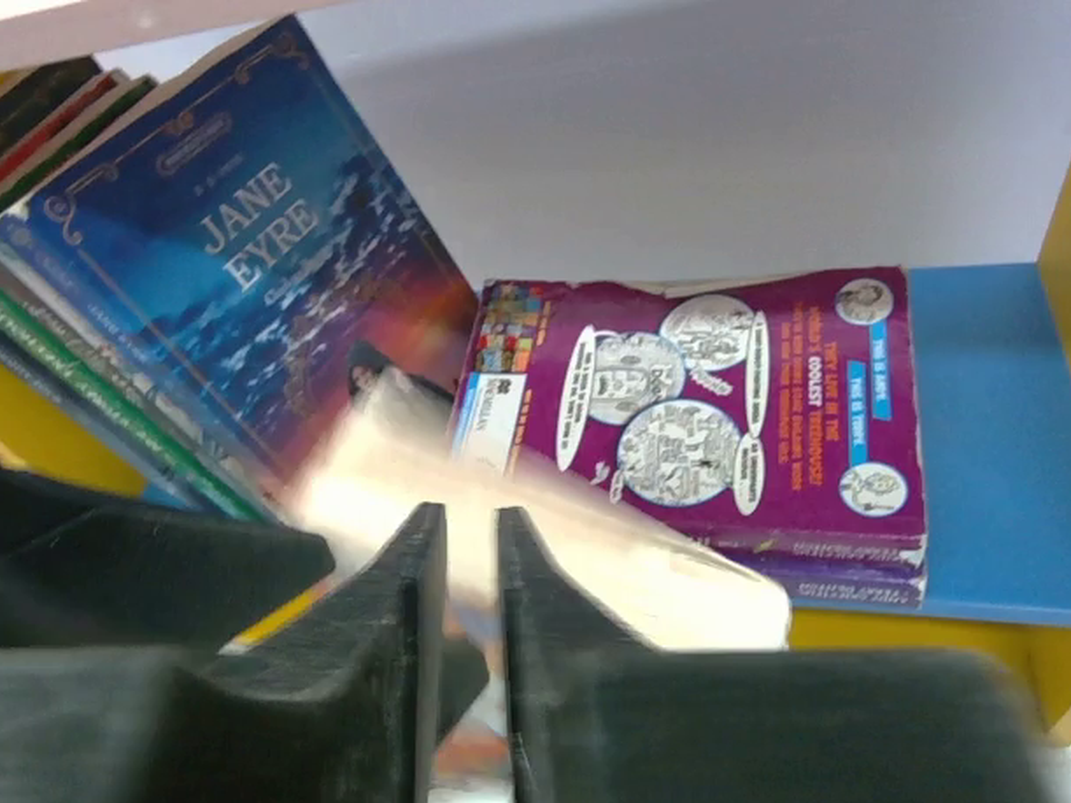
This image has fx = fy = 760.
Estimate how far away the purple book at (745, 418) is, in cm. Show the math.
Physical size ≈ 19.3 cm
Endpoints: (458, 418), (917, 418)
Apparent size = 917 - 458 = 459 px
Distance from the camera = focal length · physical size / apparent size = 760 · 19.3 / 459 = 32.0 cm
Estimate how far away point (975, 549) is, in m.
0.304
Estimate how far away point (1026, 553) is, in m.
0.298
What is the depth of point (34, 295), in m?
0.293
